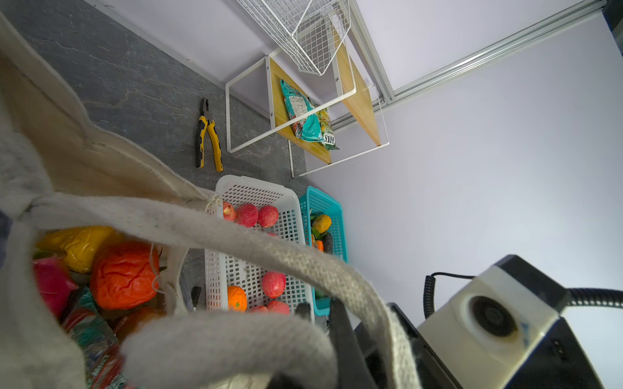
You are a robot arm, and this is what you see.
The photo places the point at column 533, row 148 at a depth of 629 mm.
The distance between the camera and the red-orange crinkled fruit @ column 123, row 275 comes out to 261 mm.
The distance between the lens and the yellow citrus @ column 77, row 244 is 267 mm.
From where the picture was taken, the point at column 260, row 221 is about 580 mm away.
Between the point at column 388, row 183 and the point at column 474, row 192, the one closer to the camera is the point at column 474, row 192.
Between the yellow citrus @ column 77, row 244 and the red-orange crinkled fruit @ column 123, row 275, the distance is 70 mm.
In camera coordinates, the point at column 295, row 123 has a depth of 554 mm.
